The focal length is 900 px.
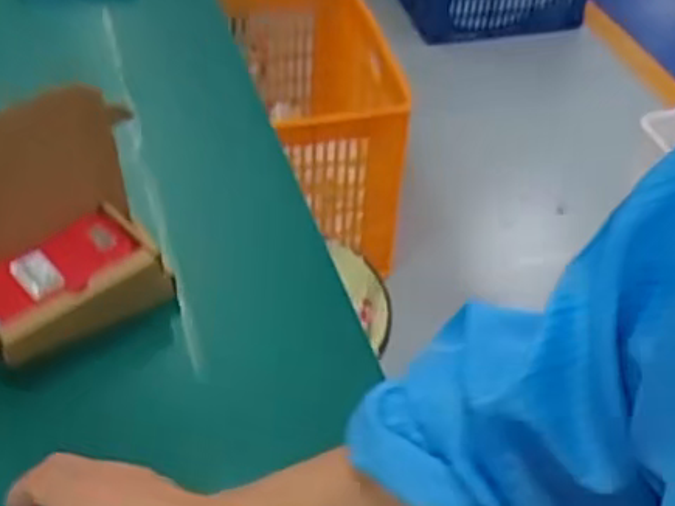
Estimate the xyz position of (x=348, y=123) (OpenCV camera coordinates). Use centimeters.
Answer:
(2.0, -24.2, 167.3)

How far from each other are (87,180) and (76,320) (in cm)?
10.9

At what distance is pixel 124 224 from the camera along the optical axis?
68.9 centimetres

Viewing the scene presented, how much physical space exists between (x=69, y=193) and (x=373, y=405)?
0.353m

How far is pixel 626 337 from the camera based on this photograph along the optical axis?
1.167ft

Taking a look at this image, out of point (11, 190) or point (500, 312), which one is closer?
point (500, 312)

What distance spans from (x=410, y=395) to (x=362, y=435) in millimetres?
32

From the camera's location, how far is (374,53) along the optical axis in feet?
6.881

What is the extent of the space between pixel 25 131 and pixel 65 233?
0.282 ft

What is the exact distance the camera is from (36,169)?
65.0 centimetres

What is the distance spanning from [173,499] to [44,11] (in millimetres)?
1025

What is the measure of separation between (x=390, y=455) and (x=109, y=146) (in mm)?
379

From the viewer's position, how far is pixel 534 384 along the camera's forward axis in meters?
0.374

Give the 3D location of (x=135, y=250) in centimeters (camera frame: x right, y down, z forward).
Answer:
(-15.2, -0.2, 67.0)

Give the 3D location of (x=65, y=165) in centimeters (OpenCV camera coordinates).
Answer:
(-20.2, -6.5, 66.0)

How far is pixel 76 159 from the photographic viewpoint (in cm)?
66.3

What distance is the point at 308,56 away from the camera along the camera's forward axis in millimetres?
2358

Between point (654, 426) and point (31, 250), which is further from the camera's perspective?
point (31, 250)

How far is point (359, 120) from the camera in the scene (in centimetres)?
166.5

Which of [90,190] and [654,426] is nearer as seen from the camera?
[654,426]

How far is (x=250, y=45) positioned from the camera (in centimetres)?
242.1

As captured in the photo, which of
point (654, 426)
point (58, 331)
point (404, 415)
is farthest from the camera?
point (58, 331)

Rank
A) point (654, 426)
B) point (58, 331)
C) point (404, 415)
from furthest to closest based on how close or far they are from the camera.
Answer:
point (58, 331) > point (404, 415) > point (654, 426)
